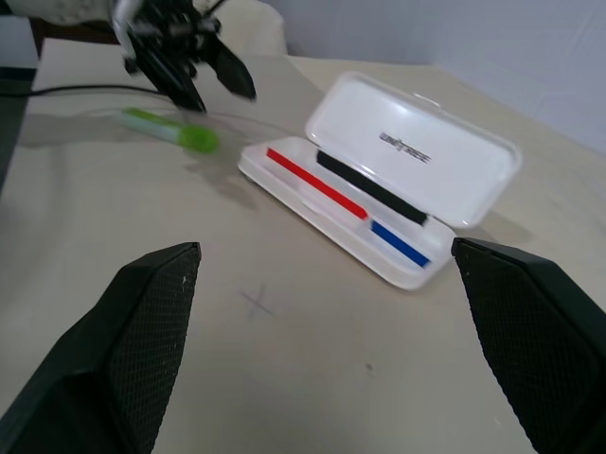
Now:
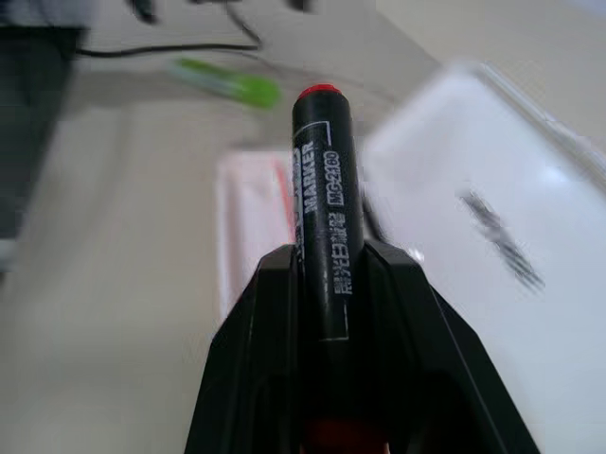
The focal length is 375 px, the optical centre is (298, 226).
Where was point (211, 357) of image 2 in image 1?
on the gripper
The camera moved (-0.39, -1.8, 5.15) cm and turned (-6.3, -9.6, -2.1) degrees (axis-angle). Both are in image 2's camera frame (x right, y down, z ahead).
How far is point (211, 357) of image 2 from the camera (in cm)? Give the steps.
Same point in image 1: it moves with the camera, so can't triangulate
Estimated depth ≈ 6.2 cm
